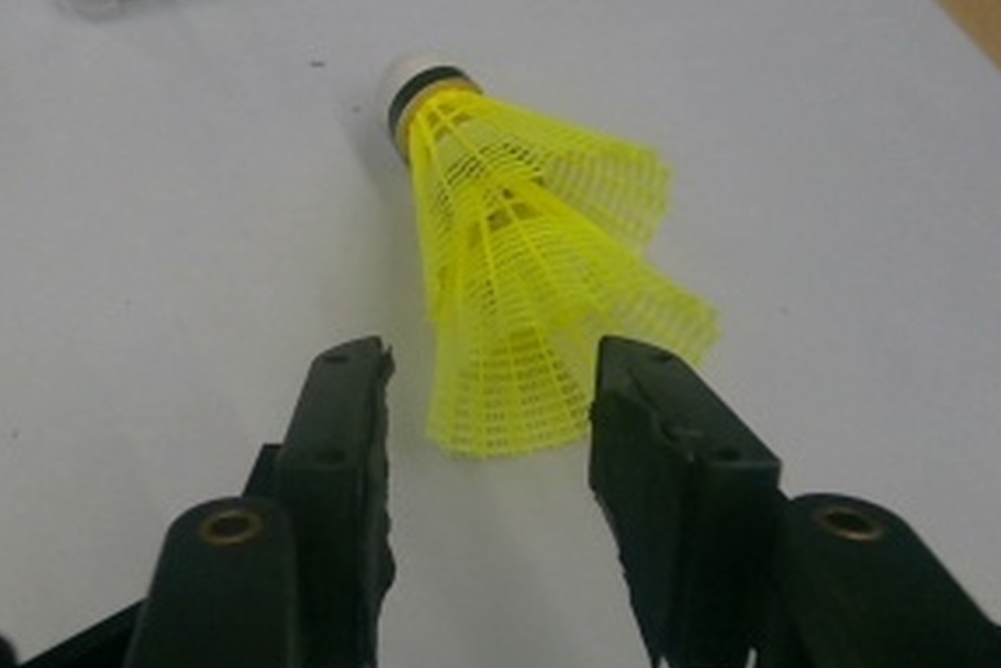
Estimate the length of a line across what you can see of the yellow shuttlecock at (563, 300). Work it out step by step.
Physical size ≈ 8.0 cm
Edges: (540, 115), (580, 437)
Size in pixels = √((580 − 540)² + (437 − 115)²) = 324 px
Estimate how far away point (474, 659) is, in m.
0.17
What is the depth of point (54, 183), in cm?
19.7
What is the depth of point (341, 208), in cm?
21.1
